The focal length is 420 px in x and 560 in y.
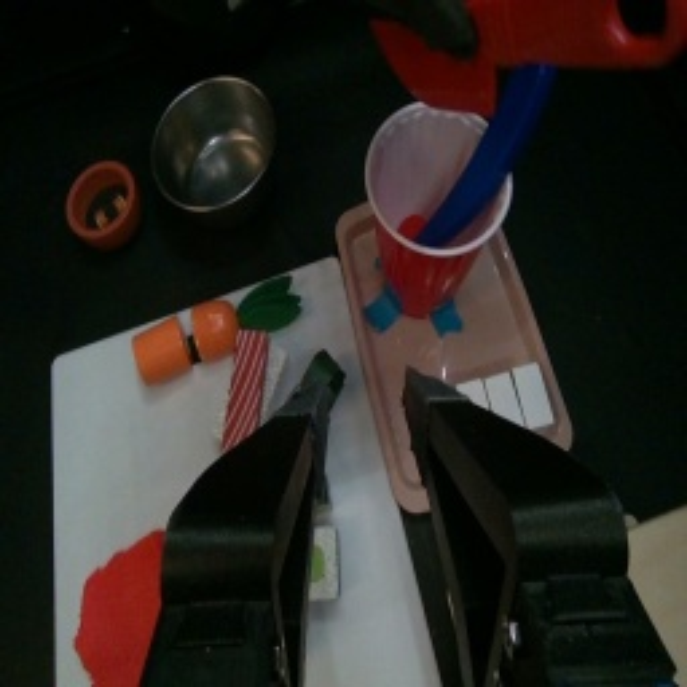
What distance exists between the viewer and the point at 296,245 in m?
0.392

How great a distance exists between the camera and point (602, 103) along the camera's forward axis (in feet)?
1.413

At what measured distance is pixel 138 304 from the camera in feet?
1.250

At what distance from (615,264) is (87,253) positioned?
0.490 m

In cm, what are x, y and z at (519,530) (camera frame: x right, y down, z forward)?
(3.0, 2.4, 7.2)

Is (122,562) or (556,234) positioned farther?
(556,234)

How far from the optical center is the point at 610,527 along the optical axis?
7.2 cm

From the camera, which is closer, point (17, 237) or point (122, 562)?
point (122, 562)

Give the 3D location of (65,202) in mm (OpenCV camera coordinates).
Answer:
(-283, -106, 422)

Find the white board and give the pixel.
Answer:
[162, 497]

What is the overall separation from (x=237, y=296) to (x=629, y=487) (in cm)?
33.6

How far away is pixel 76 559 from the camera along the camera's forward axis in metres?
0.316

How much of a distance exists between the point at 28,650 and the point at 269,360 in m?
0.231

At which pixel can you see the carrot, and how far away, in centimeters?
[216, 336], 33.8 centimeters

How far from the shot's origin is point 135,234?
0.403 m

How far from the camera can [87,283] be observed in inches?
15.40

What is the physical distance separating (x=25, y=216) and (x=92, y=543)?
26.7 centimetres

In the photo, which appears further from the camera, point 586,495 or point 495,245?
point 495,245

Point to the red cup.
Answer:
[430, 216]

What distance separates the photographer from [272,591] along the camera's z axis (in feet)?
0.236
